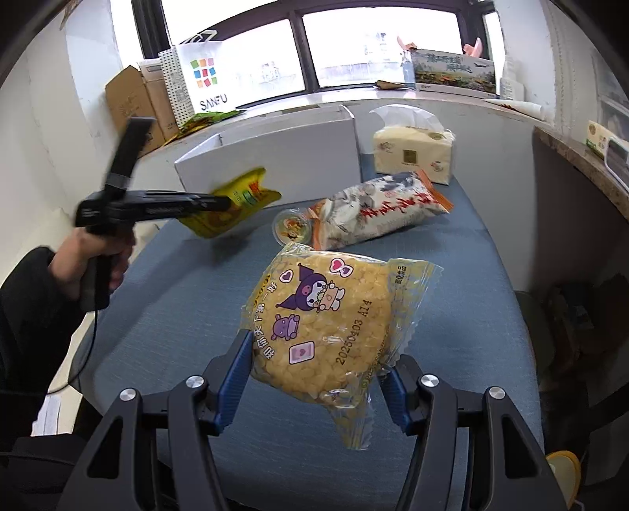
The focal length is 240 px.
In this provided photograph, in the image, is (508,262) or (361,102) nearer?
(361,102)

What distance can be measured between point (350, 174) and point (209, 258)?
0.234 metres

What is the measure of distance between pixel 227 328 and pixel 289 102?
27.63 inches

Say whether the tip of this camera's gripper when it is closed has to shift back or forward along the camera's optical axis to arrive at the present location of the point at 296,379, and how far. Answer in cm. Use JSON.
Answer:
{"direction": "back", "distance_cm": 3.4}

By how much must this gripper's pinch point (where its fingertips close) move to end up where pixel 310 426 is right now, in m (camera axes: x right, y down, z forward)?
(-0.001, 0.073, 0.017)

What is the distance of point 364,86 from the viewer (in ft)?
2.499

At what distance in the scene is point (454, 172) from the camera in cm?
45.5

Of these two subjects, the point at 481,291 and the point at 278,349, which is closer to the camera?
the point at 278,349

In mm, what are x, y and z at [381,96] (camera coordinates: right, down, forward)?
(158, -391, 419)

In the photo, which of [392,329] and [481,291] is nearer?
[392,329]

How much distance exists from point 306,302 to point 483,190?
594mm

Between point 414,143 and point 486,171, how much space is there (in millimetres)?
281

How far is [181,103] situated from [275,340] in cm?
98.4

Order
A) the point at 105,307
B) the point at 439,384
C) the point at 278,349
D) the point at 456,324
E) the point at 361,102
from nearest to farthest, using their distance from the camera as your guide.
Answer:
1. the point at 439,384
2. the point at 278,349
3. the point at 456,324
4. the point at 105,307
5. the point at 361,102

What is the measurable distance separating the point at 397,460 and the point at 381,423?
0.101 ft

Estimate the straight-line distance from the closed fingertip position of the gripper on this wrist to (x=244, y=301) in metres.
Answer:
0.133

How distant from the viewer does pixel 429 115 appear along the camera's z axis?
27.5 centimetres

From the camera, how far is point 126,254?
0.206 meters

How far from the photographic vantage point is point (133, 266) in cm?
35.3

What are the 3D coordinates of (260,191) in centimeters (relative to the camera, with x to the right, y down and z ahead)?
(-6.3, -10.2, 29.1)

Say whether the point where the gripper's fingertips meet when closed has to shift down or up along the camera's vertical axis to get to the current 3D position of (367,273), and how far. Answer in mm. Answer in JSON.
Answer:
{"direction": "up", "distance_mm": 36}

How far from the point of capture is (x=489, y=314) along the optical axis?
0.566 feet

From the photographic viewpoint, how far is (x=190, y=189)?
0.350 meters

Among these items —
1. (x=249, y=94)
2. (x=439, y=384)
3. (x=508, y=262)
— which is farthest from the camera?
(x=249, y=94)

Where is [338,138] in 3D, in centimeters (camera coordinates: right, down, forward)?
(3.9, -18.1, 29.3)

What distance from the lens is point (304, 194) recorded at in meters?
0.359

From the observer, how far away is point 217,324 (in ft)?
0.748
